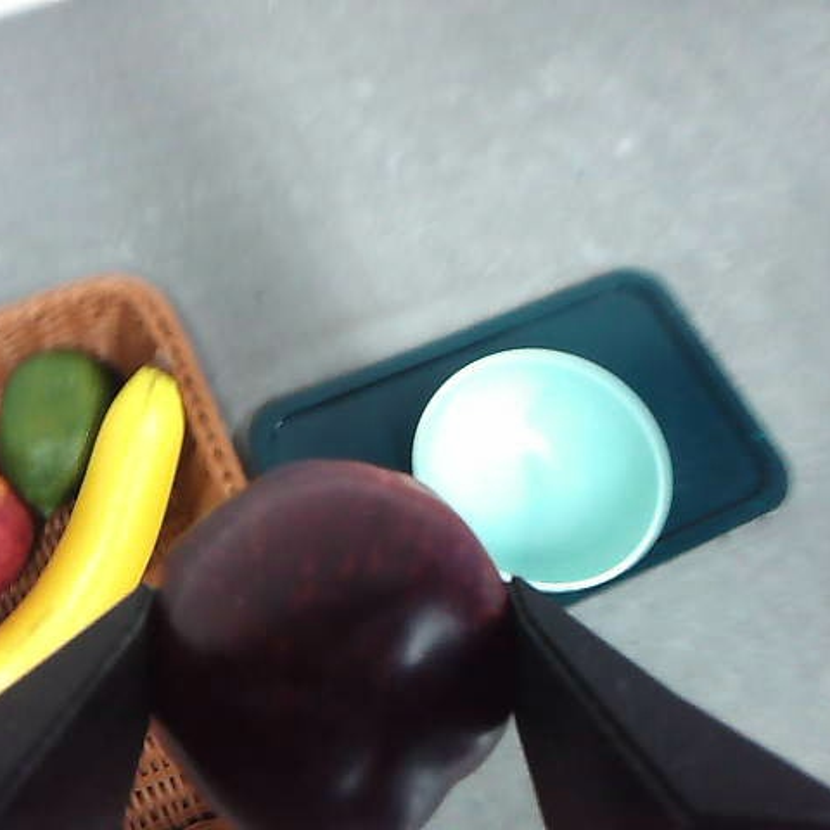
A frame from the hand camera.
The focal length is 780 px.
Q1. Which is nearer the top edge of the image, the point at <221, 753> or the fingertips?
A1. the fingertips

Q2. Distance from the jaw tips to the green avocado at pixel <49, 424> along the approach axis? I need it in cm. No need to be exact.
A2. approx. 24 cm

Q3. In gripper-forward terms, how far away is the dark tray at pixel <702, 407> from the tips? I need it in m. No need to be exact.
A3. approx. 0.32 m

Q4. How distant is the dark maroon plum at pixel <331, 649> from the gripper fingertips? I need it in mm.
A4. approx. 27 mm

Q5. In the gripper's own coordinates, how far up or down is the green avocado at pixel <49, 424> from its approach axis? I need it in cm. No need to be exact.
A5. down: 6 cm

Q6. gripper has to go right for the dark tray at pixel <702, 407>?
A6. yes

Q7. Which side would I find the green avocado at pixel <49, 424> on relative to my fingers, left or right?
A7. left

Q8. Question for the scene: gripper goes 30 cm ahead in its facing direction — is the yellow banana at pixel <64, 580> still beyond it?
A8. no

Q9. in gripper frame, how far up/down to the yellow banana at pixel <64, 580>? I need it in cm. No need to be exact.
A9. down: 13 cm

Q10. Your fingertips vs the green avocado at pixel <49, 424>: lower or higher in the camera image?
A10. lower

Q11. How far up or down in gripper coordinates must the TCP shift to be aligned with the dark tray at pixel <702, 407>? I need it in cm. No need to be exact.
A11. down: 8 cm

